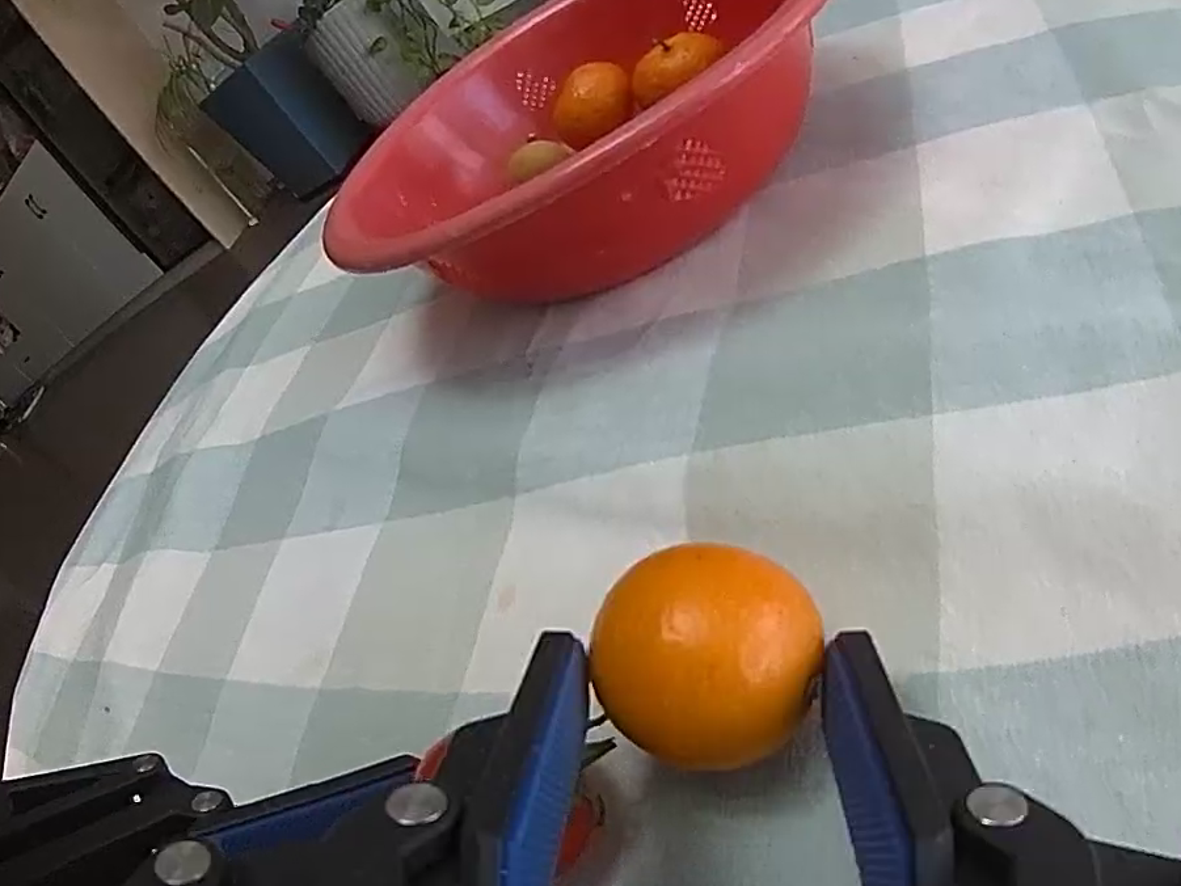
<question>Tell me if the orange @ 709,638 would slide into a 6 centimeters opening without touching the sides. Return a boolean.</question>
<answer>True</answer>
